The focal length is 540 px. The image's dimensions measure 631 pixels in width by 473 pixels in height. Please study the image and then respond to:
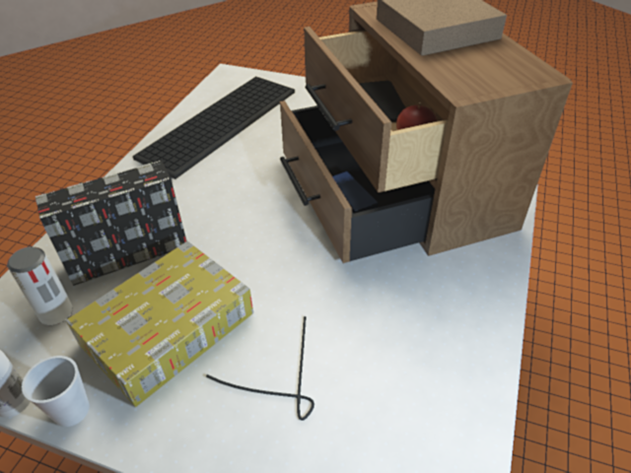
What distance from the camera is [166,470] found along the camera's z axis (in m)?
0.694

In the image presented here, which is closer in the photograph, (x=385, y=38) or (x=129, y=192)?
(x=129, y=192)

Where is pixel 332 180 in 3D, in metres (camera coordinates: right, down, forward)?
(0.029, -0.093, 0.897)

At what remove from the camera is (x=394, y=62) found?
1.105 meters

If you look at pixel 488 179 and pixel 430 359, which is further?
pixel 488 179

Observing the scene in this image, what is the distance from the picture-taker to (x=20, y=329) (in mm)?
859

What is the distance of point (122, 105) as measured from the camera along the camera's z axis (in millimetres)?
2575

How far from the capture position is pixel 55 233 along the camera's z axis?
84.2 cm

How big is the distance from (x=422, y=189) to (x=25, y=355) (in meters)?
0.730

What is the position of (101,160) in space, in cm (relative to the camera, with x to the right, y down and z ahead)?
(-90.4, -32.2, 225.8)

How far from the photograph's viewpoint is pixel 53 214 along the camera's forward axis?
0.821m

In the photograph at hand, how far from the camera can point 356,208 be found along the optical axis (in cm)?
99.9

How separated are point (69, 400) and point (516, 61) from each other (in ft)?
2.686

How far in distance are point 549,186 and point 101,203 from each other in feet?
5.789

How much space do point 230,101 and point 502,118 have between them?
0.737 meters

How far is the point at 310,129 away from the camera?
3.751ft

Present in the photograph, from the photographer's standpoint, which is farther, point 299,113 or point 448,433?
point 299,113
